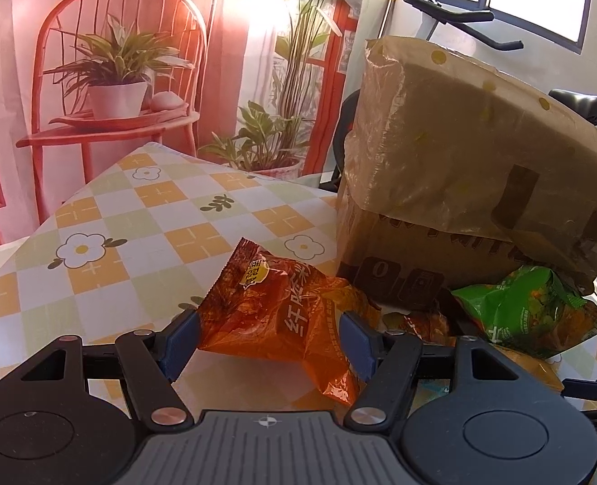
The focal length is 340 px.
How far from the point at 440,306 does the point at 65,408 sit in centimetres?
31.4

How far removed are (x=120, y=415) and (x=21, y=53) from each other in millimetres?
774

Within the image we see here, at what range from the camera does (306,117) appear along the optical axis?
1.05 meters

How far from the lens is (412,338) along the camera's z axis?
0.10 m

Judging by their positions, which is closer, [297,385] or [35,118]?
[297,385]

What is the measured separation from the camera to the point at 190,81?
742 millimetres

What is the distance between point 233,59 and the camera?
77.6cm

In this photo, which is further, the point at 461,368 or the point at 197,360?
the point at 197,360

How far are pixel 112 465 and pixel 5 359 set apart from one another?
24.6 centimetres

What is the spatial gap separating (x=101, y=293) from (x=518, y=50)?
148.8 centimetres

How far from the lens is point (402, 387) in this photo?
0.237 ft

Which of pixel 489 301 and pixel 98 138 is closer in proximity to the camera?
pixel 489 301

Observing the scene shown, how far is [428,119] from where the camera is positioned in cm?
21.6

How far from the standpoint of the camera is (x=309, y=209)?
1.441ft

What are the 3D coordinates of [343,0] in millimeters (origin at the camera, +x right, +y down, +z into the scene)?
(155, -737, 843)

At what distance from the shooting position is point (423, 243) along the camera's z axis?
0.28 meters

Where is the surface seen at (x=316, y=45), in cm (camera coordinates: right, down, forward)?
(6.6, -58.7, 90.0)

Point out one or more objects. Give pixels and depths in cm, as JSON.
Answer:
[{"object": "orange snack bag", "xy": [275, 310], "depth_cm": 20.2}, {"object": "tabletop", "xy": [148, 220], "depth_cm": 35.4}]
